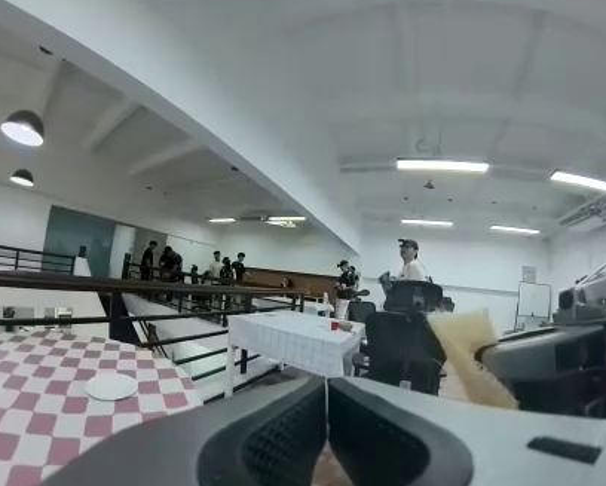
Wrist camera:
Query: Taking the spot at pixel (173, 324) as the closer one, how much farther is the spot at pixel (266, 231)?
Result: 2.65m.
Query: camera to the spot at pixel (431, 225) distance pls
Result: 5.72m.
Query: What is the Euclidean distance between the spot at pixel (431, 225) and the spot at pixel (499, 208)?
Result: 1.87m.
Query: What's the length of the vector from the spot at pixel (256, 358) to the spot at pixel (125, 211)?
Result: 5.52m.
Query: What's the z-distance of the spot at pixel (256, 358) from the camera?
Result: 2.51m.
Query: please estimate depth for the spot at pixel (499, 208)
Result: 4.47m.
